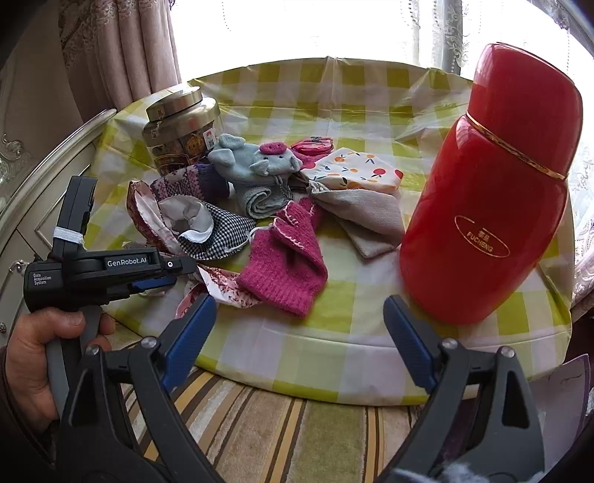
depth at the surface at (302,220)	25.1 cm
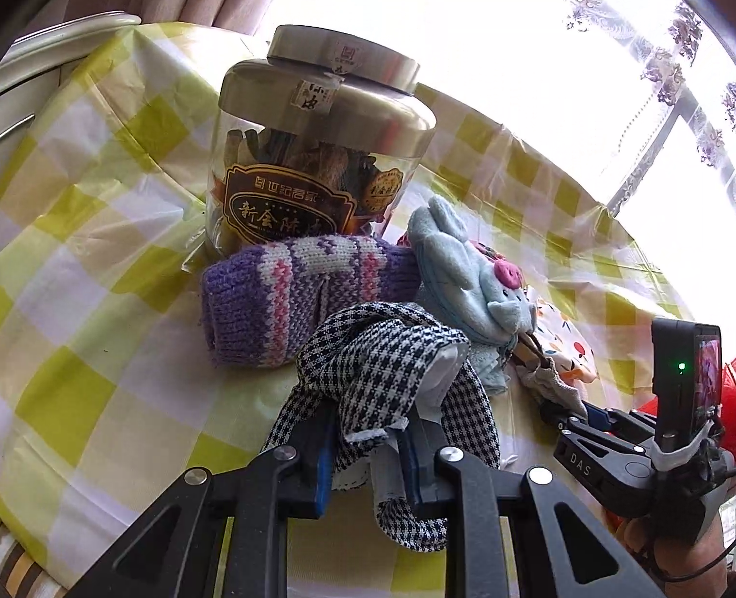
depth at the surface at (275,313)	12.9 cm
